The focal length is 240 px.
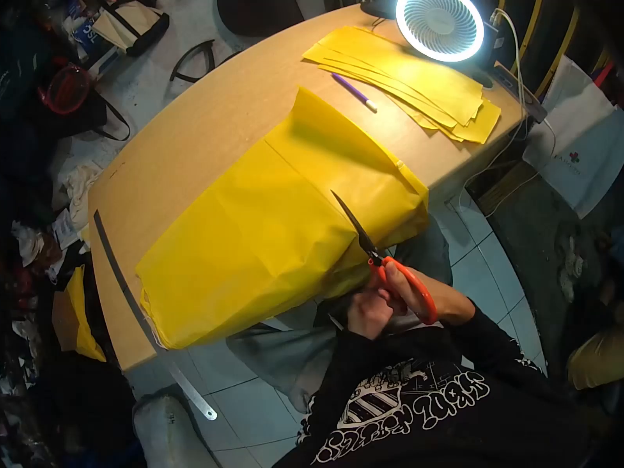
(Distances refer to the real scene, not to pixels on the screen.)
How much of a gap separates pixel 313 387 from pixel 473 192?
118.7 cm

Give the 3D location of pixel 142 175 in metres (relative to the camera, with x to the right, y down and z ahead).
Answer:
(-0.393, -0.142, 0.447)

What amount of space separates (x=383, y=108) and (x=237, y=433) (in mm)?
1553

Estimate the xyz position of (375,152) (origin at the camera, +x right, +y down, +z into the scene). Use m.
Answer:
(0.094, -0.120, 0.332)

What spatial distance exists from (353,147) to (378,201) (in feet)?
0.289

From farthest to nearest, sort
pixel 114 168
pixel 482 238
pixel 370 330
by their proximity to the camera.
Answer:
1. pixel 482 238
2. pixel 114 168
3. pixel 370 330

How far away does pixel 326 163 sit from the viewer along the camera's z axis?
34.5cm

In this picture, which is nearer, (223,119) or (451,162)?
(451,162)

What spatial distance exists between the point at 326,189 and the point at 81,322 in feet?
4.630

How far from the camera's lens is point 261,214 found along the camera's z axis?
0.347 metres

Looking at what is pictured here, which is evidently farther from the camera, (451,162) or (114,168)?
(114,168)

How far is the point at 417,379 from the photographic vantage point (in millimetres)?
271

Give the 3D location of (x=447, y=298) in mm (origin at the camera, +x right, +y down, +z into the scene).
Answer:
(167, 76, 252)

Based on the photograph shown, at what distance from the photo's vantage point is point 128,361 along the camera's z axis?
0.361m

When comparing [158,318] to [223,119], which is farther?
[223,119]

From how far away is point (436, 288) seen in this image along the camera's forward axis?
10.44 inches

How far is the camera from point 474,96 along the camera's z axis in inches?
12.94

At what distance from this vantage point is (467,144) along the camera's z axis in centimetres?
32.6

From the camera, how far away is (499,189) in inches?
30.82

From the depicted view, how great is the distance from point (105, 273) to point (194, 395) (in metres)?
0.372

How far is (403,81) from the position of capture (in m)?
0.368

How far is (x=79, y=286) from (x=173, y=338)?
1.135m

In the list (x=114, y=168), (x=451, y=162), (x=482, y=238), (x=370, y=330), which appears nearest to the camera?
(x=451, y=162)
